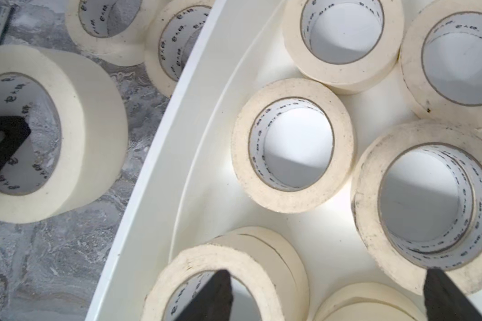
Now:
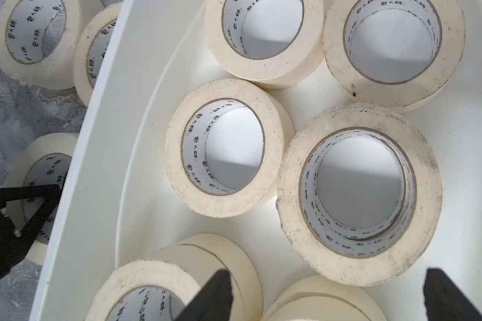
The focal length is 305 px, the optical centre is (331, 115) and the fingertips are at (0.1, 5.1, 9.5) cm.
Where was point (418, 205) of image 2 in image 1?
out of view
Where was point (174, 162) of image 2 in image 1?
[240, 152]
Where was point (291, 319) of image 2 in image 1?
out of view
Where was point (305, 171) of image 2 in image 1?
[382, 178]
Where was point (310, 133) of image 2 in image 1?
[393, 142]
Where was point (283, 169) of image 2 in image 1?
[361, 174]
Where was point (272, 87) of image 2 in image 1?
[342, 93]
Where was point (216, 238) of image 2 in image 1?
[269, 232]
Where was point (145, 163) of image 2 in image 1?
[210, 149]
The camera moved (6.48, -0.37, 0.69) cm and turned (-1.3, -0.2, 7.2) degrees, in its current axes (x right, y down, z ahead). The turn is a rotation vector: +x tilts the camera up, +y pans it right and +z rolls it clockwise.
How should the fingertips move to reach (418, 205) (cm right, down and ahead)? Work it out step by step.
Match in image 1: out of view, so can't triangulate
Depth by eye: about 20.1 cm
Right of the camera: about 5.8 cm
Down from the camera: about 5.6 cm
Offset = (right, down, depth) - fingertips = (5.8, 5.6, 20.1) - (0.1, 5.1, 9.5) = (5.7, 0.5, 10.6) cm
Would the fingertips close on that exact spot? no
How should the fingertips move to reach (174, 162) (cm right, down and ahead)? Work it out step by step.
Match in image 1: (240, 152)
Lens distortion: small
With the camera's turn undone = (240, 152) rotated by (1.3, 0.2, -7.2) degrees = (246, 156)
Disparity in x = 246 - 174 = 72 px
Pixels from centre = 246 - 331 = -85 px
Depth = (focal length * move right - pixels from centre * move ahead) / disparity = (305 * 6.48 - (-85) * 0.69) / 72 = (1976.4 - (-58.65)) / 72 = 2035.05 / 72 = 28.3 cm
Right of the camera: about -14.6 cm
Down from the camera: about 4.1 cm
Offset = (right, down, depth) - fingertips = (-14.6, 4.1, 28.3) - (0.1, 5.1, 9.5) = (-14.7, -1.0, 18.8) cm
Would the fingertips close on that exact spot? no
